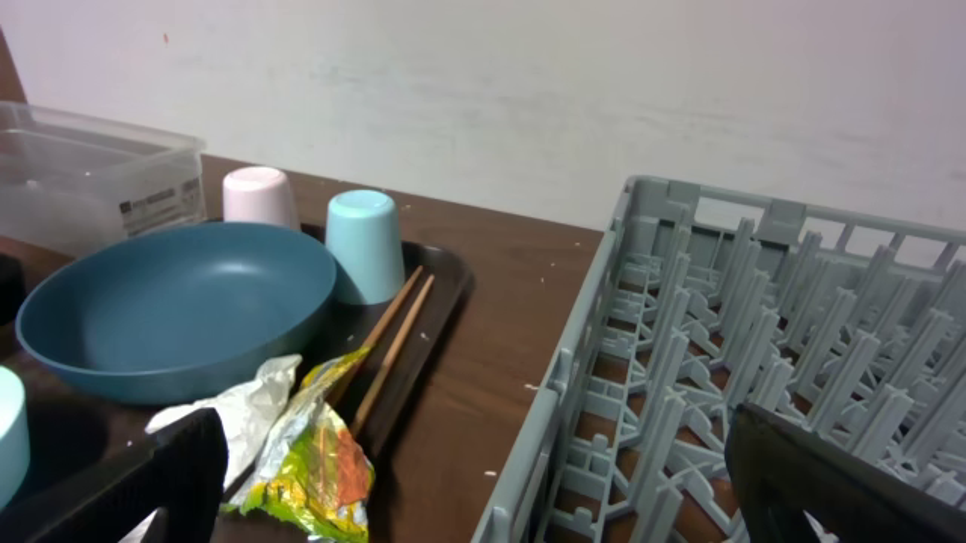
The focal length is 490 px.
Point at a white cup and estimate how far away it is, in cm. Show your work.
Position in the image: (257, 187)
Edge pixels: (259, 222), (266, 168)
Size in the image = √((266 - 259)² + (222 - 168)²) = 54 px
Real size ≈ 5.2 cm
Distance from the camera = focal length · real size / size in the image = 490 · 5.2 / 54 = 47.2 cm
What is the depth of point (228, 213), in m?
0.452
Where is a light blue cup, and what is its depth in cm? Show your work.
Position in the image: (364, 242)
Edge pixels: (357, 190), (370, 304)
Size in the image = √((370 - 357)² + (304 - 190)²) = 115 px
Real size ≈ 10.0 cm
Distance from the camera = focal length · real size / size in the image = 490 · 10.0 / 115 = 42.6 cm
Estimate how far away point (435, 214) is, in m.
0.624
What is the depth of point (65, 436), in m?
0.289
